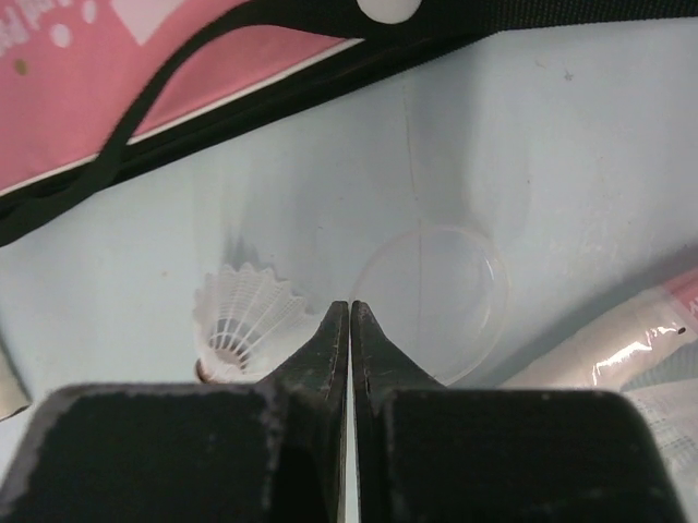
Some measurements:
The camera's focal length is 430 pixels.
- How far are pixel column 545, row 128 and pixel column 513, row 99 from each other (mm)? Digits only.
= 18
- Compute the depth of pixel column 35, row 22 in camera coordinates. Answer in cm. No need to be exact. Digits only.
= 24
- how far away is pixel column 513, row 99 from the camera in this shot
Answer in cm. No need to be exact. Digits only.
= 18
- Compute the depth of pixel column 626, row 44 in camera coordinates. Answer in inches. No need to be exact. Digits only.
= 6
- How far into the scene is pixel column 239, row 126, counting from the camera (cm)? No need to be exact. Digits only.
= 22
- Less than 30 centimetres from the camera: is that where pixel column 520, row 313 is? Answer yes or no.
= Yes
